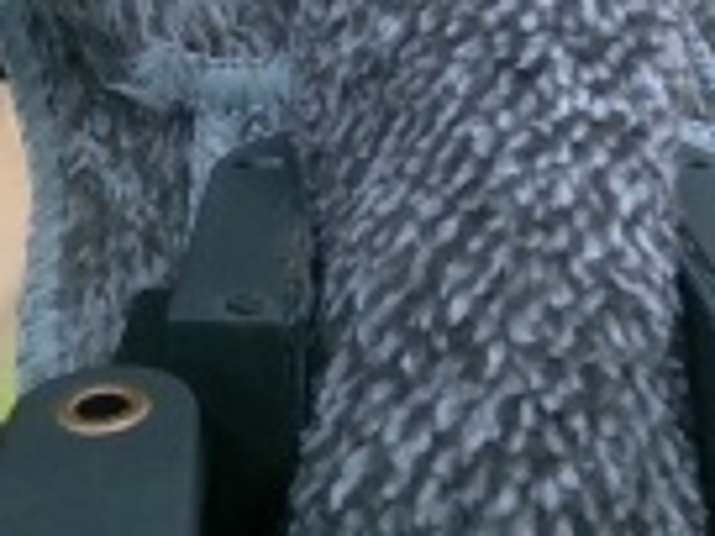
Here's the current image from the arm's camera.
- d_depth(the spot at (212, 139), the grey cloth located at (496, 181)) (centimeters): 4
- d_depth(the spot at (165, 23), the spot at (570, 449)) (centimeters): 4
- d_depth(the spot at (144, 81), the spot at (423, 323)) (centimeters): 4
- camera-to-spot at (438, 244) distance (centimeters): 8
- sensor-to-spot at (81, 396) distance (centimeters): 7
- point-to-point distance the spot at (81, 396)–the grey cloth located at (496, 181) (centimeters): 3
